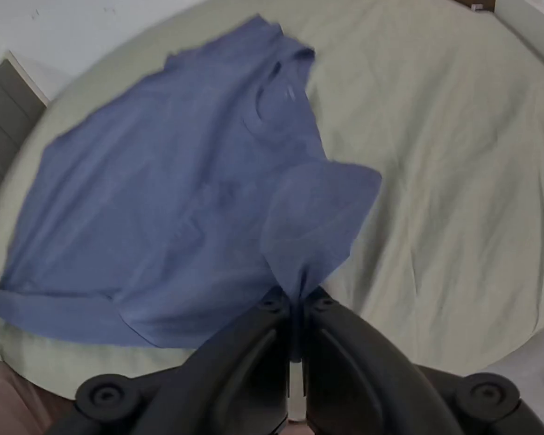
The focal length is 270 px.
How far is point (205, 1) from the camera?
754 mm

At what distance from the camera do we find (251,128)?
28.1 cm

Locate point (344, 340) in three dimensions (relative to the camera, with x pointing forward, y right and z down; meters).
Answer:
(0.072, 0.020, 0.037)

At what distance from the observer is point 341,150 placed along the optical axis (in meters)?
0.232

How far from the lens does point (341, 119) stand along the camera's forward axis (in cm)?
25.0

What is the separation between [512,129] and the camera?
0.582ft

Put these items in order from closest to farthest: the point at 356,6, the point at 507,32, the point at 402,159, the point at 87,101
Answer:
the point at 402,159 < the point at 507,32 < the point at 356,6 < the point at 87,101

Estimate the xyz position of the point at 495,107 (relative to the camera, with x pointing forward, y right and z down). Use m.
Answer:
(0.195, 0.236, -0.108)

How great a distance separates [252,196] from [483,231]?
0.193 m

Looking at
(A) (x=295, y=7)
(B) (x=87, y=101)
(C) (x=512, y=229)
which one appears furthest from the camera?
(B) (x=87, y=101)

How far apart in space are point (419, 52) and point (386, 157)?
194mm

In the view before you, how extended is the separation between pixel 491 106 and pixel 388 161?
0.477 feet

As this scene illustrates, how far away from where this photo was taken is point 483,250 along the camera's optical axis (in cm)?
15.2

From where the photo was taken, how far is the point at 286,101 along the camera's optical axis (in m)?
0.285

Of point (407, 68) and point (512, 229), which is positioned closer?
point (512, 229)

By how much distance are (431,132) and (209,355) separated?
24.7 cm

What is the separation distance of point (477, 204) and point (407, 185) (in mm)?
61

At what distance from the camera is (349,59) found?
0.968ft

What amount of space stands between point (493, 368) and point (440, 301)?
0.066 m

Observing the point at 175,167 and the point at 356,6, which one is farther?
the point at 356,6

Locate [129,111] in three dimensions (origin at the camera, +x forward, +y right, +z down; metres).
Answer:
(0.397, -0.253, -0.175)

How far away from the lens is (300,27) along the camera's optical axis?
0.379 m

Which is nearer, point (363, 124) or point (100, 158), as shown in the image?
point (363, 124)
